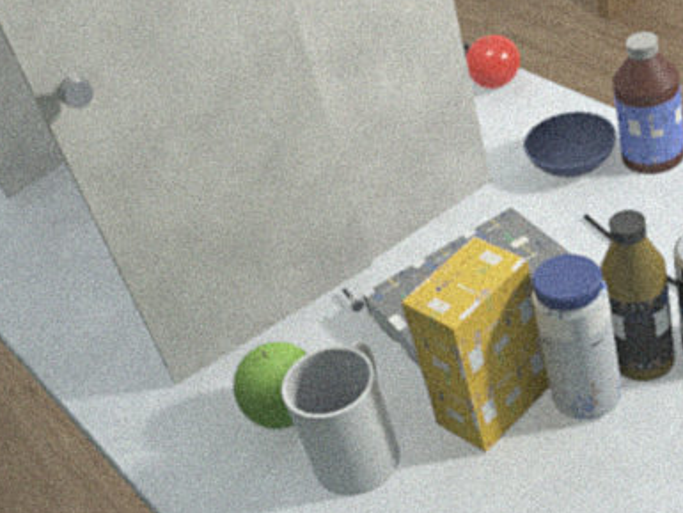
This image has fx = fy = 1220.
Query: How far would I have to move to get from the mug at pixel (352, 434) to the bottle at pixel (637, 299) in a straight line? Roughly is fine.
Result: approximately 10 in
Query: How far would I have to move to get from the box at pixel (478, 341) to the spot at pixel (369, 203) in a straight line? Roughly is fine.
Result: approximately 12 in
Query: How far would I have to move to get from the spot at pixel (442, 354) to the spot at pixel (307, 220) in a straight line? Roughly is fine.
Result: approximately 10 in
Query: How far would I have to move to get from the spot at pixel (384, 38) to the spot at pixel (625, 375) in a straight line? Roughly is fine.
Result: approximately 15 in
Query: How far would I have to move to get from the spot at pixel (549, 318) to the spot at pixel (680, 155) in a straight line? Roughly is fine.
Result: approximately 15 in
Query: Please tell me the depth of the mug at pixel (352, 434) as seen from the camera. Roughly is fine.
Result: approximately 41 in
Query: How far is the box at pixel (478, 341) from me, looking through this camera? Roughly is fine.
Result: approximately 40 in
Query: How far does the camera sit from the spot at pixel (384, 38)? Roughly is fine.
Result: approximately 47 in
